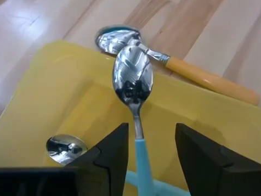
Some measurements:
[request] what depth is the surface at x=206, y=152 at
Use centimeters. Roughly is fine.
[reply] 7 cm.
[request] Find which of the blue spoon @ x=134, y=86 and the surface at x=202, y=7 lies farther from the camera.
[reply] The surface at x=202, y=7.
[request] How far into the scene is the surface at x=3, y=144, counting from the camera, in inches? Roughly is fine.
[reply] 8 in.
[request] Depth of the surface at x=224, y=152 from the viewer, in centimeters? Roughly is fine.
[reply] 7 cm.
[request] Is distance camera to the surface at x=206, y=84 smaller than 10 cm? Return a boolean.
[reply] False
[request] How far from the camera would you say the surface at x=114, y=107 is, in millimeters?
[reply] 191 mm.
